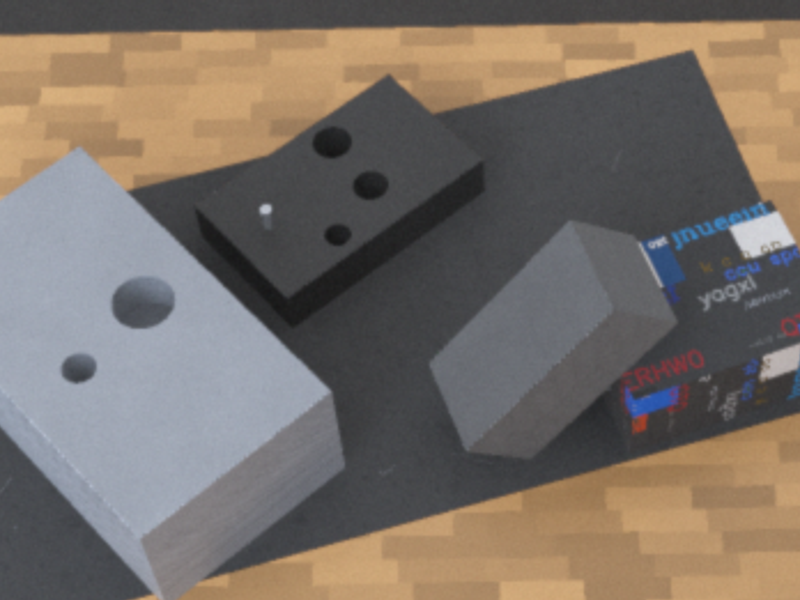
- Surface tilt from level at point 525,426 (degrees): 90
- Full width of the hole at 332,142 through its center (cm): 2
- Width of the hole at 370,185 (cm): 2
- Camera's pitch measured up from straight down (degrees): 34
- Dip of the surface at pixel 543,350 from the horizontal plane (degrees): 48
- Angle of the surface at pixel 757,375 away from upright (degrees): 0
